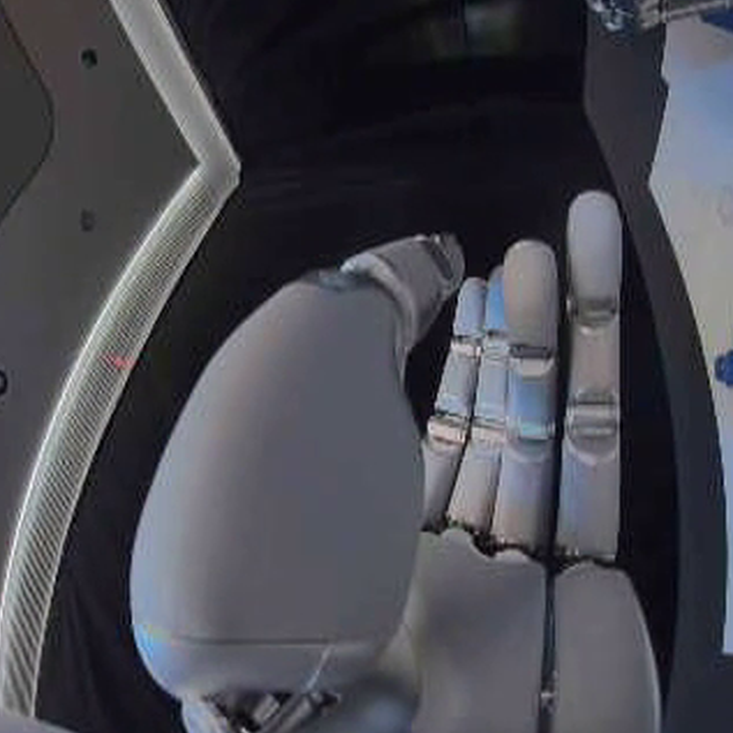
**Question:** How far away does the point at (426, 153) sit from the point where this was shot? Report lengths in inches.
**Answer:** 31.2 inches

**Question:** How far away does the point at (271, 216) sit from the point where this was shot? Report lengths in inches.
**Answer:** 42.0 inches

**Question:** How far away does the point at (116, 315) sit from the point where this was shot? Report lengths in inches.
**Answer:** 40.7 inches

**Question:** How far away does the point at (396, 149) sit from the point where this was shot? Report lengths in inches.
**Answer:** 34.2 inches

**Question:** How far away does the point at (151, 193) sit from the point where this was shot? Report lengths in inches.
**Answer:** 43.5 inches

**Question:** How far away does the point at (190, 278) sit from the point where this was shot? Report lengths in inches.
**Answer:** 46.9 inches

